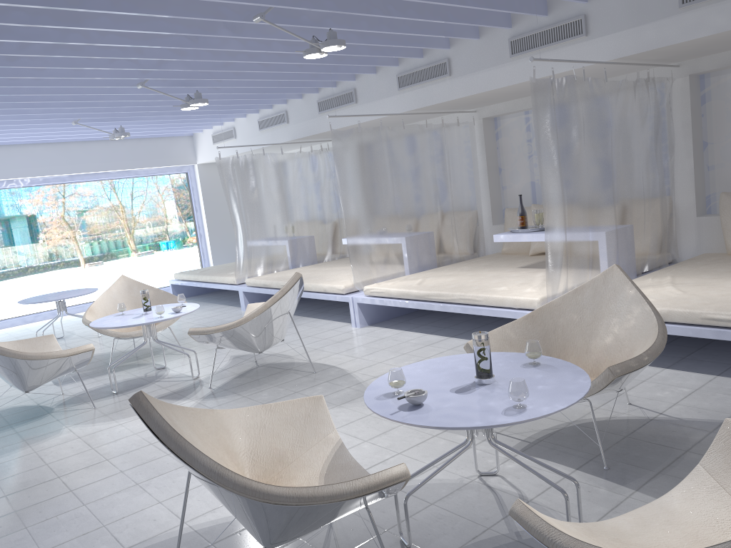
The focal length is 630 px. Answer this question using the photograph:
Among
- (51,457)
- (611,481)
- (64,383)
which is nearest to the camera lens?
(611,481)

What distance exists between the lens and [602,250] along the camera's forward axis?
15.2 feet

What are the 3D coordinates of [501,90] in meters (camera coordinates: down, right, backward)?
(-1.65, 1.22, -5.70)

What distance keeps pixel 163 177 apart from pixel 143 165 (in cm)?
205

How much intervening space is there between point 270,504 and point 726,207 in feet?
15.7

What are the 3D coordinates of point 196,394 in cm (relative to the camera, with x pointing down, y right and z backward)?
(86, -120, -448)

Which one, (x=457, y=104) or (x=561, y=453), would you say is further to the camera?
(x=457, y=104)

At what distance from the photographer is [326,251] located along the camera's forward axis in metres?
8.51

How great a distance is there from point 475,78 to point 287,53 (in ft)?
5.51

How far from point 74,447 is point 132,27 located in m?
2.61

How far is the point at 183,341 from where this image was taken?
6.36 m

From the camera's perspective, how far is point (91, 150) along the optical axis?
9.21 m

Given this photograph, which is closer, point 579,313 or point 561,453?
point 561,453

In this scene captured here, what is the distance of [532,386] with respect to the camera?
2243 mm

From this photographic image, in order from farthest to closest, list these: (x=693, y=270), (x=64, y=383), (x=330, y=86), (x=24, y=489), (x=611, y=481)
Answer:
1. (x=330, y=86)
2. (x=64, y=383)
3. (x=693, y=270)
4. (x=24, y=489)
5. (x=611, y=481)

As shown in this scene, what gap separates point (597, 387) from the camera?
260 cm

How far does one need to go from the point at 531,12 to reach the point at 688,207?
7.05 feet

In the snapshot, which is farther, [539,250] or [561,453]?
[539,250]

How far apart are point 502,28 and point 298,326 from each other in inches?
132

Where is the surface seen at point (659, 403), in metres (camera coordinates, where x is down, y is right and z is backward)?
(0.68, 1.54, -3.30)

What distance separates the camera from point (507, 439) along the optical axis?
3.10 meters

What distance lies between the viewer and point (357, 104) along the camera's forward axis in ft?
22.8

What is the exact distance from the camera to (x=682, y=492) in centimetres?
184
